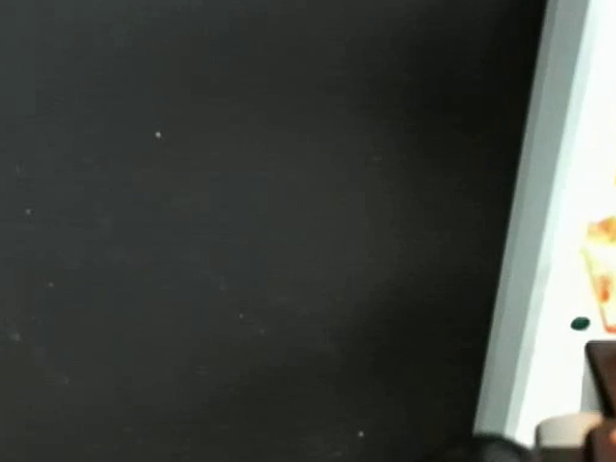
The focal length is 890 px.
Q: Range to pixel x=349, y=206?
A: 0.220 m
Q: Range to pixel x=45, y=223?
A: 0.229 m
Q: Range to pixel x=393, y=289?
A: 0.230 m
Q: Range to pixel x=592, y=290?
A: 0.194 m
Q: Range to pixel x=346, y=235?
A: 0.224 m
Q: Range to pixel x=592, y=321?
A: 0.205 m
